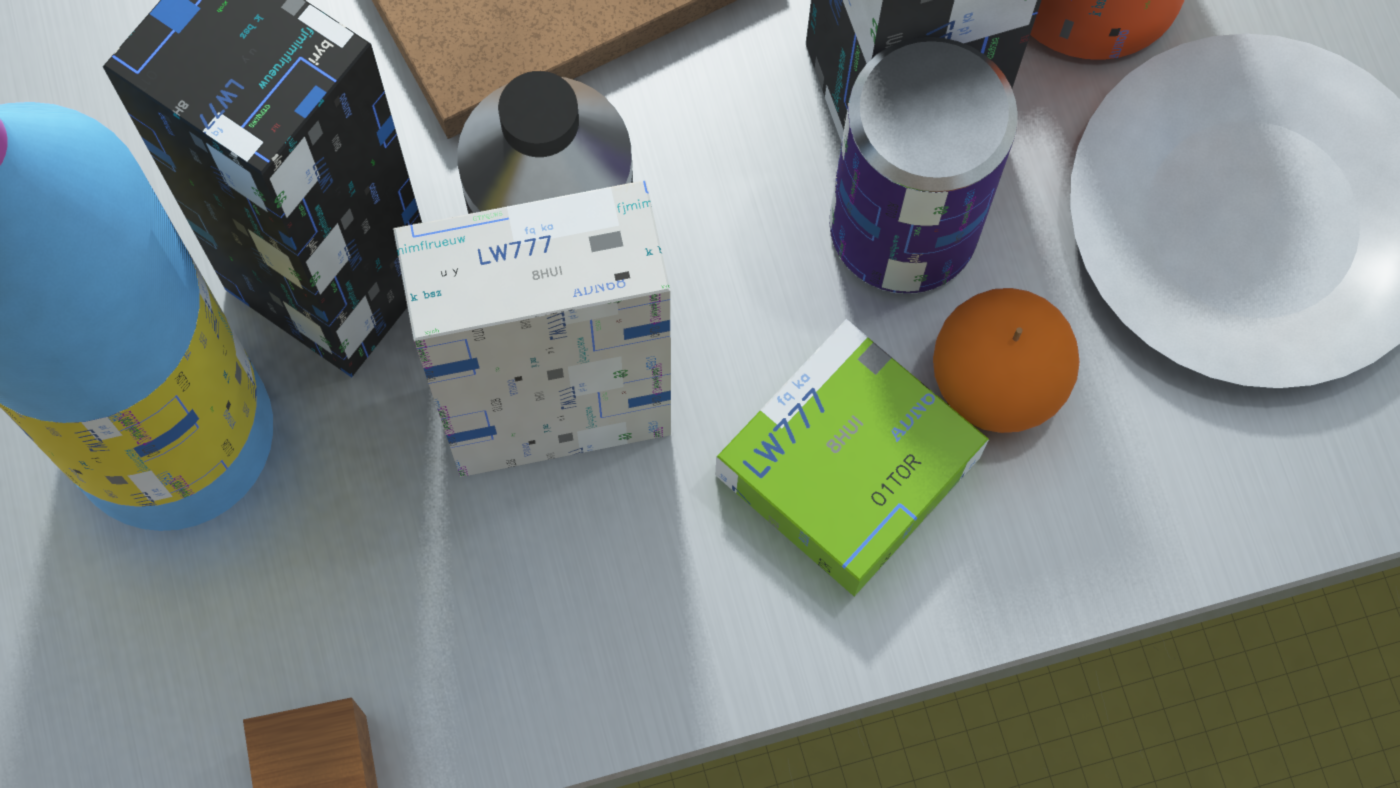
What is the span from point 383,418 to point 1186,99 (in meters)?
0.381

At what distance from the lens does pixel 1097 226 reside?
38.00 inches

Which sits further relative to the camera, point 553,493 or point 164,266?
point 553,493

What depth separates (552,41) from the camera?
3.226ft

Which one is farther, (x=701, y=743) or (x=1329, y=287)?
(x=1329, y=287)

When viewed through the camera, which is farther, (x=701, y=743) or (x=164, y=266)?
(x=701, y=743)

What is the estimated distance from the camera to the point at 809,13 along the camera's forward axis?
0.976m

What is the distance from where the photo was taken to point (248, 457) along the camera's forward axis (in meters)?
0.917

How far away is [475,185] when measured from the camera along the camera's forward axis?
0.869 m

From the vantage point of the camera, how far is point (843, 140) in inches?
35.16

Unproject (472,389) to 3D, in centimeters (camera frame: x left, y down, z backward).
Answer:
(8.6, -0.2, -83.7)

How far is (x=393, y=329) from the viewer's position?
96.3 cm

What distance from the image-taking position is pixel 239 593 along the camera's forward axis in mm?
926

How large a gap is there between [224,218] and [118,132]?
174 millimetres

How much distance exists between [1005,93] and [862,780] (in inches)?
38.89

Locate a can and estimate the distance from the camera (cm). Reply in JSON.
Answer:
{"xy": [920, 163], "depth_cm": 85.7}

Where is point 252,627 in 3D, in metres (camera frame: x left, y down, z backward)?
(0.186, 0.097, -0.922)

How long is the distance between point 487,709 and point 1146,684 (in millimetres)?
985
